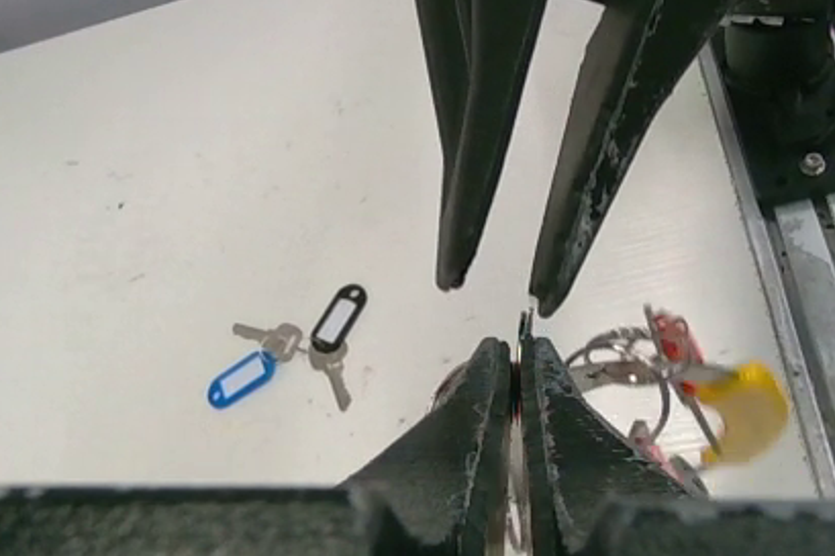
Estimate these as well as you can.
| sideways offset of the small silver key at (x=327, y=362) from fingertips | Left: 5 in |
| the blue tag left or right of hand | Left |
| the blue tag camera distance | 20 in |
